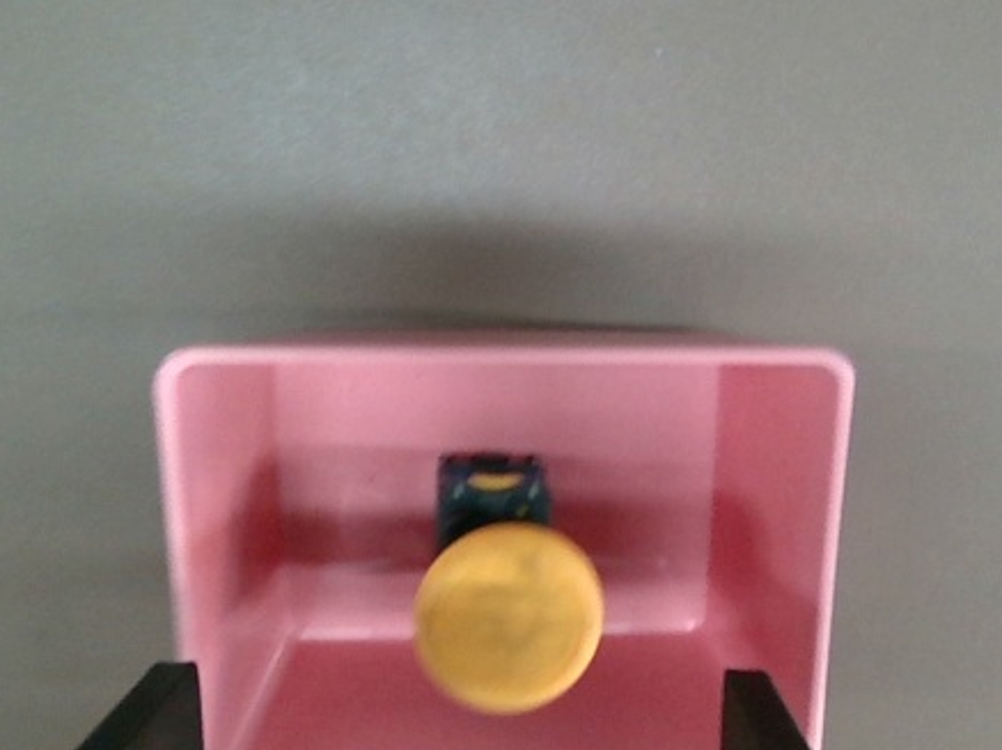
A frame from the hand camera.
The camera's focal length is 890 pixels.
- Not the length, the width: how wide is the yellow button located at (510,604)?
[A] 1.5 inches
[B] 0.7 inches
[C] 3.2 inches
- A
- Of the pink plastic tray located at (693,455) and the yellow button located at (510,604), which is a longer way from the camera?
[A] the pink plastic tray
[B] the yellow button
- A
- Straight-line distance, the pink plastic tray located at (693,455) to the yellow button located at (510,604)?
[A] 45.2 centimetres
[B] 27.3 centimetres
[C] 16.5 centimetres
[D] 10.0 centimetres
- D
